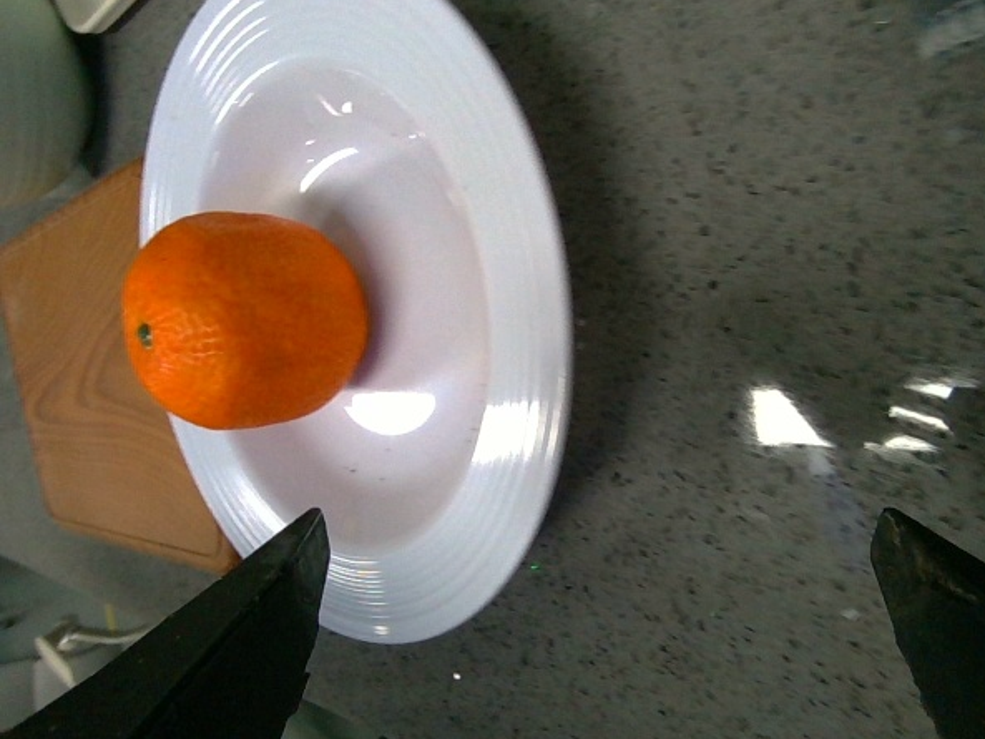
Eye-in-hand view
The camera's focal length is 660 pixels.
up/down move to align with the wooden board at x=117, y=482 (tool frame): down: 17.7 cm
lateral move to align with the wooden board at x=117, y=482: left: 25.3 cm
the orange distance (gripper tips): 13.0 cm
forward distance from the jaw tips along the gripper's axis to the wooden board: 22.7 cm
